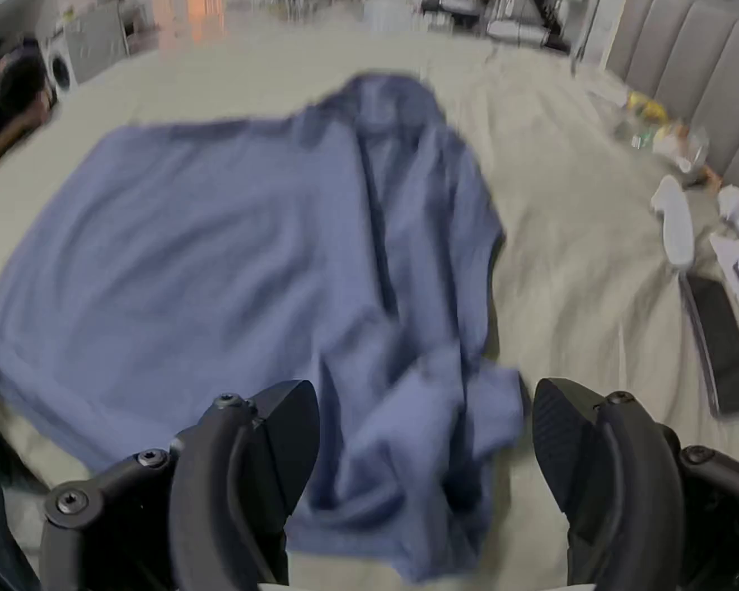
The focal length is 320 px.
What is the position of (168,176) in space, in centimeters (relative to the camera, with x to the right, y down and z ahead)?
(-25.9, -13.4, 33.4)

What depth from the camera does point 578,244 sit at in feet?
0.858

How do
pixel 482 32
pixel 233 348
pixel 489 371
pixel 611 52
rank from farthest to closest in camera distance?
1. pixel 482 32
2. pixel 611 52
3. pixel 233 348
4. pixel 489 371

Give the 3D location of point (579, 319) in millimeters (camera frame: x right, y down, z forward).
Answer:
(168, 25, 219)

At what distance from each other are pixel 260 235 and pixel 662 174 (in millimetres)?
576

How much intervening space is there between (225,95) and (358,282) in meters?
0.483

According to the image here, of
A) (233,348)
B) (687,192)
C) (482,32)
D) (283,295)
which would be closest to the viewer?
(233,348)

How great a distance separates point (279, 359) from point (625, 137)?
611mm

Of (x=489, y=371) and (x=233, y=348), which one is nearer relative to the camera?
(x=489, y=371)

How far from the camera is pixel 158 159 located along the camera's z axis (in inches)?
13.96

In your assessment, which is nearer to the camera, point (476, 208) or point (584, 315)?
point (584, 315)

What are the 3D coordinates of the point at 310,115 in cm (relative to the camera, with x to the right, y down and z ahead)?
(-8.5, -23.1, 37.0)

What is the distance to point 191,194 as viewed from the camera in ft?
1.030

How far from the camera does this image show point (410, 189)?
0.294 m

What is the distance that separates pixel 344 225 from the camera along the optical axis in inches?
10.57

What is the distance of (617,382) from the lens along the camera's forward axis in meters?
0.187

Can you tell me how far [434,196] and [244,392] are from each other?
0.749ft

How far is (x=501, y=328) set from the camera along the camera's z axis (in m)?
0.222

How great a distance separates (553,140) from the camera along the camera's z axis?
364 millimetres

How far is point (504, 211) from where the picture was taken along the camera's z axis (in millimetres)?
288

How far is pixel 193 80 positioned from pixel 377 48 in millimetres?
441

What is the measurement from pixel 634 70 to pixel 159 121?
1.151 m

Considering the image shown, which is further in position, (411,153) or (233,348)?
(411,153)
